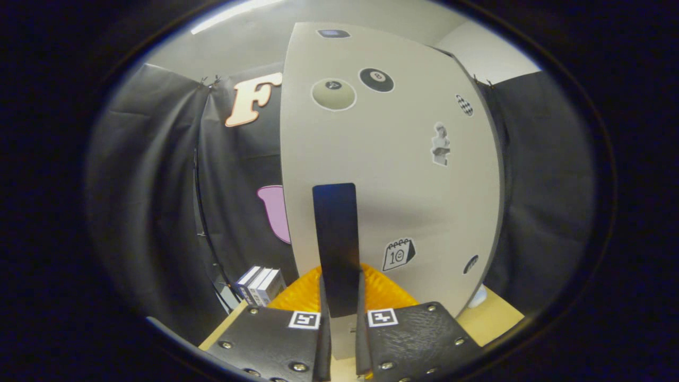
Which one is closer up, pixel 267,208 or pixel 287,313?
Pixel 287,313
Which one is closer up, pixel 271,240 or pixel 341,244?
Pixel 341,244
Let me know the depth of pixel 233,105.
~59.8 cm
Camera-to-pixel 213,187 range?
~63.3 cm
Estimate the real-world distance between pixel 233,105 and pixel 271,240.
~75.9 cm
